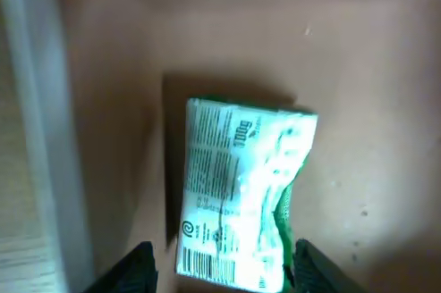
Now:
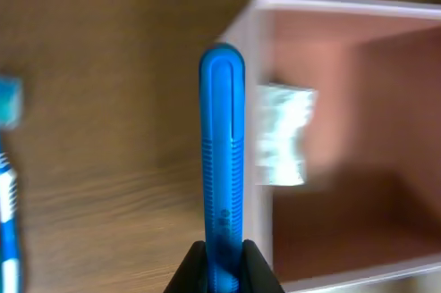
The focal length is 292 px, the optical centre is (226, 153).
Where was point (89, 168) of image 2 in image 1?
[0, 225]
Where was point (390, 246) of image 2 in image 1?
out of view
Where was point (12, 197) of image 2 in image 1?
out of view
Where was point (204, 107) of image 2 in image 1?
moved
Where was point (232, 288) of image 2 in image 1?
moved
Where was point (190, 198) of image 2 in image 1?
hidden
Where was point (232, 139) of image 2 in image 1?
moved
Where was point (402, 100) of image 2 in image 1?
out of view
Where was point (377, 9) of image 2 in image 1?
out of view
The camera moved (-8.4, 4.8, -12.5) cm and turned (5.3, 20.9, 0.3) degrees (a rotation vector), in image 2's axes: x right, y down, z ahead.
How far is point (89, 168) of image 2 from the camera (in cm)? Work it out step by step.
Same point in image 1: (0, 225)
Lens distortion: small
With the camera's turn undone = (0, 225) rotated by (-5.3, -20.9, -0.3) degrees = (-270, 304)
Parallax in x = -270 - 89 = -359 px
Pixels from centre = -270 - 226 = -496 px
Depth = (focal length × move right - pixels from centre × move ahead) / parallax = (292 × (-8.4) - (-496) × (-12.5)) / (-359) = (-2452.8 - 6200) / (-359) = -8652.8 / (-359) = 24.1 cm
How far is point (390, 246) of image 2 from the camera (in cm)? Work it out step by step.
Same point in image 1: out of view, so can't triangulate
Depth by eye ≈ 26.0 cm
